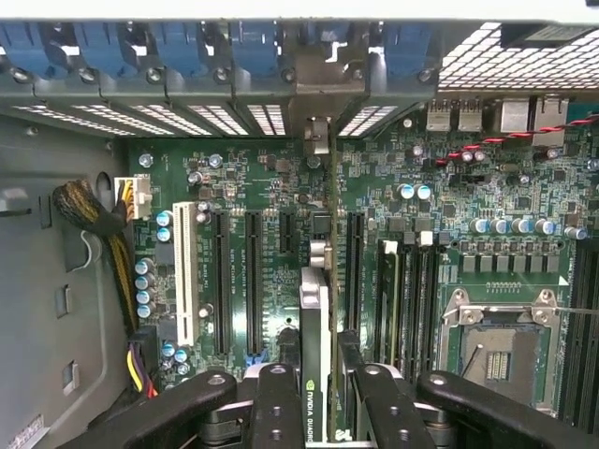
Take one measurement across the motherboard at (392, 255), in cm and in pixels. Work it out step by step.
Real size ≈ 27.7 cm
Endpoints: (134, 238), (574, 268)
Size in pixels = √((574 − 134)² + (268 − 238)²) = 441 px
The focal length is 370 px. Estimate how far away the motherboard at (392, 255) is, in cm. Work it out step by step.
Depth = focal length × real size / size in pixels = 370 × 27.7 / 441 = 23.2 cm
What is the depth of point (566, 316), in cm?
23.4
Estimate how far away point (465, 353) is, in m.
0.24
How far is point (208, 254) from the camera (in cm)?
22.8
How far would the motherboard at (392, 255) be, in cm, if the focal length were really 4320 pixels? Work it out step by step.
Depth = focal length × real size / size in pixels = 4320 × 27.7 / 441 = 271.3 cm
